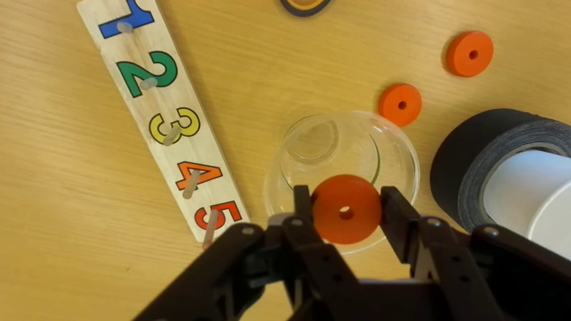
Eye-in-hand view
Prompt: How far into the scene is the white cup at [522, 187], counting from the camera?
Response: 24.4 cm, roughly.

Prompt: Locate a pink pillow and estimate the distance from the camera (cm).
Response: I can't tell, because I don't see any pink pillow.

Prompt: Could you check which is nearer to the camera, pixel [335, 265] or pixel [384, 95]?
Response: Pixel [335, 265] is closer to the camera.

Prompt: Where in the image do you see a black tape roll, and how far from the camera (in cm)?
Response: [466, 149], 28.2 cm

